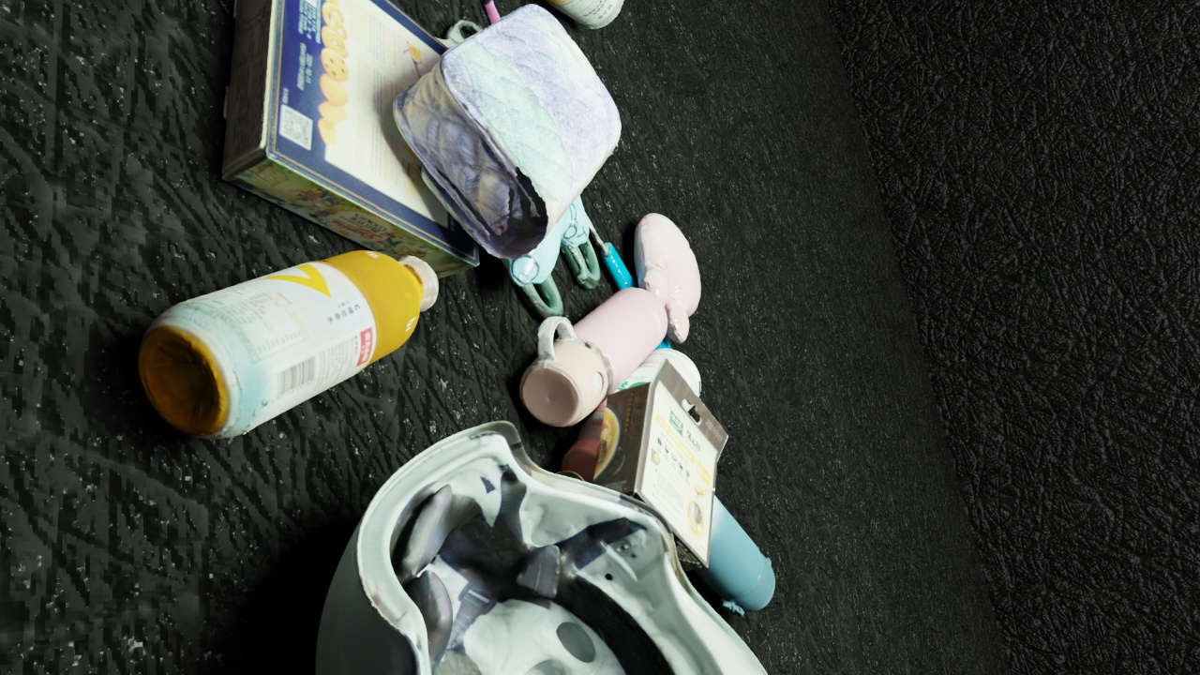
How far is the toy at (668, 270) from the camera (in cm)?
92.7
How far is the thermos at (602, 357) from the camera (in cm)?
73.6
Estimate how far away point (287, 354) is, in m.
0.437
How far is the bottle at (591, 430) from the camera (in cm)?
76.2
